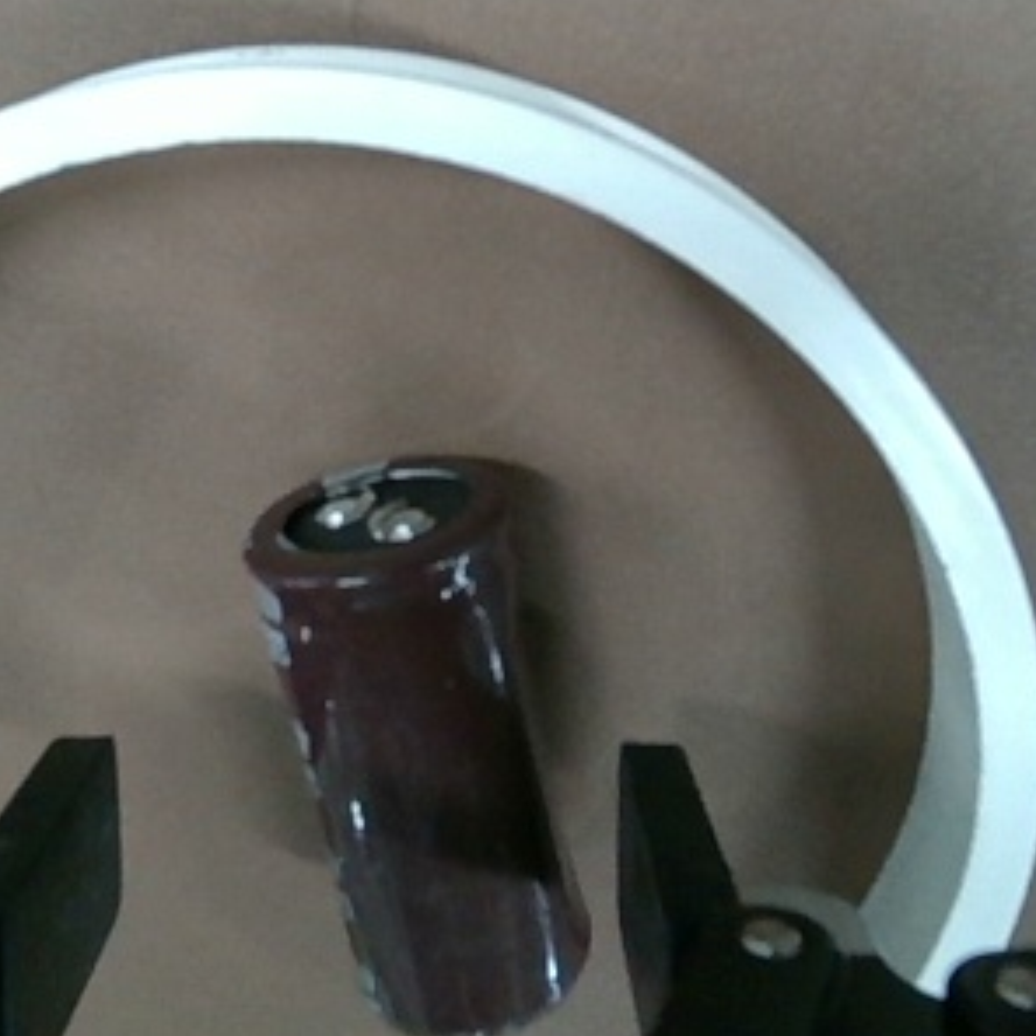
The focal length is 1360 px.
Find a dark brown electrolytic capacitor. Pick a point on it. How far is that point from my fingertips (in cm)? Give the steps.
Where the fingertips would meet: pixel (363, 853), depth ≈ 16.4 cm
Dark brown electrolytic capacitor: pixel (421, 750), depth ≈ 14.5 cm
Ahead = object depth − fingertip depth = 14.5 − 16.4 = -1.9 cm
Right of the fingertips ≈ 0.7 cm
Down from the fingertips ≈ -1.8 cm
Distance = √(ahead² + right² + down²) = √((-1.9)² + 0.7² + (-1.8)²) = 2.7 cm
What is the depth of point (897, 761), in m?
0.172
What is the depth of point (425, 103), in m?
0.129
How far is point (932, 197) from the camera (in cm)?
14.9
